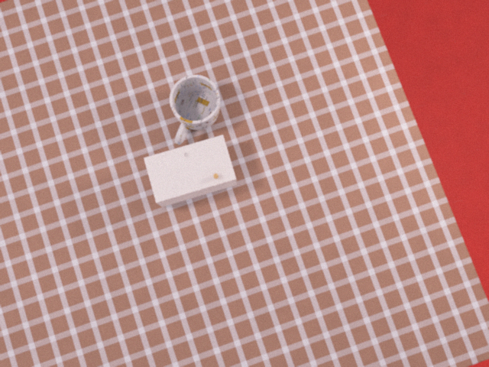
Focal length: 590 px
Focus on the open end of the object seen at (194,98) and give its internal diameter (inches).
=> 3.0
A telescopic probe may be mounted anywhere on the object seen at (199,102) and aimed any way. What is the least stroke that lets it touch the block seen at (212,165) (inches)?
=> 0.5
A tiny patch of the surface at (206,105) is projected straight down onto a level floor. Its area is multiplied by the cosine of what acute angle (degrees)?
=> 0
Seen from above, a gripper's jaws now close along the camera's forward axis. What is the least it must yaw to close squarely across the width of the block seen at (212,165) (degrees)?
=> 17
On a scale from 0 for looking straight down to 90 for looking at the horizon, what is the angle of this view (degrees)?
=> 8
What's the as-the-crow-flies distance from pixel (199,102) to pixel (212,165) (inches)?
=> 5.8
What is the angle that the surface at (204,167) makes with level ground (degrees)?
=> 0
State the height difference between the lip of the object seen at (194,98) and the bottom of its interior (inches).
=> 2.5
